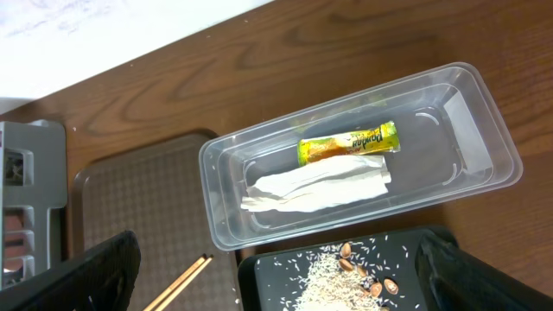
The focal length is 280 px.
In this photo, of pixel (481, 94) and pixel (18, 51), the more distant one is pixel (18, 51).
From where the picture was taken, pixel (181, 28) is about 19.2 in away.
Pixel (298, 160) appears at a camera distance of 15.2 in.
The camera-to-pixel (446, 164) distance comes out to 13.9 in.
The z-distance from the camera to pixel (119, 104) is 20.6 in.
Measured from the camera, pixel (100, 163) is 20.1 in away.
